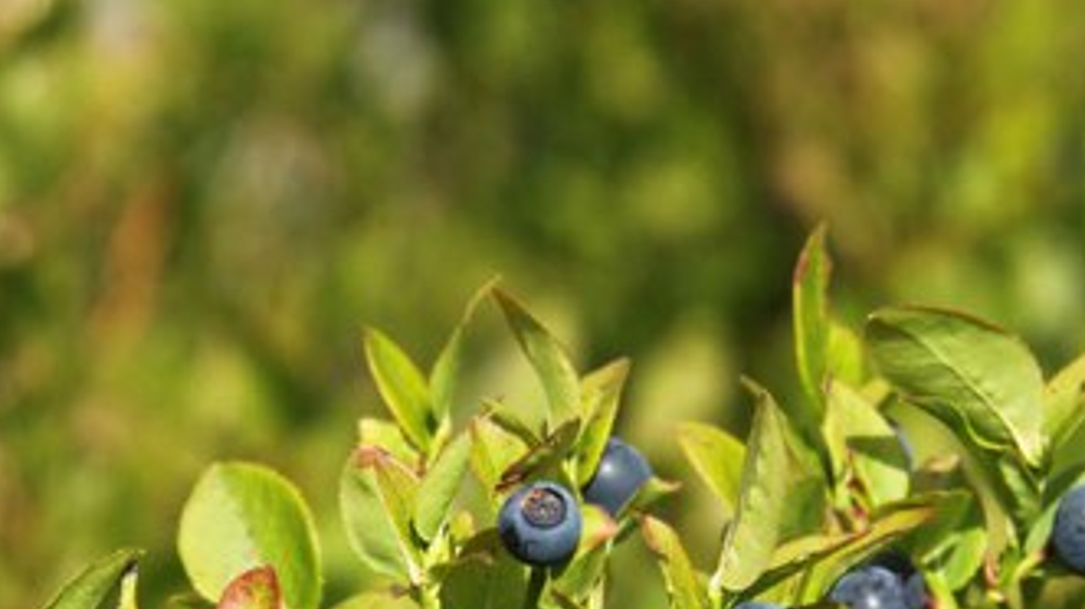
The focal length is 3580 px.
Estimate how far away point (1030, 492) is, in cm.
28.8
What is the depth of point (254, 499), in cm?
29.1
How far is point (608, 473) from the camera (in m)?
0.28
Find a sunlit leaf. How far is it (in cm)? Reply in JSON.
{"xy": [250, 535], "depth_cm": 29.1}
